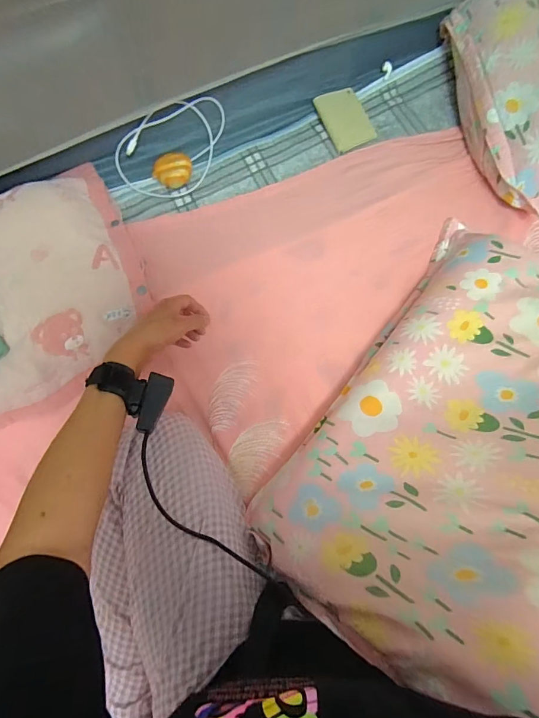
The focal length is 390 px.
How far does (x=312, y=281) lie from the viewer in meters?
0.643

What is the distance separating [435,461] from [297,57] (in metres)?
0.705

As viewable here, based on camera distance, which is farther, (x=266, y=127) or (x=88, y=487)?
(x=266, y=127)

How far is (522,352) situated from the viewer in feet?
1.776

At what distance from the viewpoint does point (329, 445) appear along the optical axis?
1.739 ft

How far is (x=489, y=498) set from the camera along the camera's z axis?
1.351 ft

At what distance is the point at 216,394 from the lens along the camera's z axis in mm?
609

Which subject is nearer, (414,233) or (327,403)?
(327,403)

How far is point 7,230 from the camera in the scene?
1.826ft

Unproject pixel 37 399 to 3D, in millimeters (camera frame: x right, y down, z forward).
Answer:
(-348, 61, 566)

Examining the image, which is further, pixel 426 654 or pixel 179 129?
pixel 179 129

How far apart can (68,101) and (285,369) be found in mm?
613

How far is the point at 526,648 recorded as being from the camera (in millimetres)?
312

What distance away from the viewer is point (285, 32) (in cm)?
66.7

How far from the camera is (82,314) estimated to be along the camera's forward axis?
0.545 meters

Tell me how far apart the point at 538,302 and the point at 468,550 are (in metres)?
0.374

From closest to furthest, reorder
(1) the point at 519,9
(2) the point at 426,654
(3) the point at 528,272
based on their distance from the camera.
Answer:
(2) the point at 426,654
(3) the point at 528,272
(1) the point at 519,9

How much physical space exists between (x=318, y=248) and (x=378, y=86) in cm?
37.2

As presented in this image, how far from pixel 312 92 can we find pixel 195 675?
2.950ft

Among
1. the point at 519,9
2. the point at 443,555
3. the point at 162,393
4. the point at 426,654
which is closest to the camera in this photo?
the point at 426,654

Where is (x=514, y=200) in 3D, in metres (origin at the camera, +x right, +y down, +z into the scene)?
(0.411, -0.267, 0.677)

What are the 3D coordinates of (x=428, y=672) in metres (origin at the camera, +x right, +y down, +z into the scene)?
(0.130, 0.258, 0.325)

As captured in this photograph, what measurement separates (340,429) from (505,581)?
0.238 m
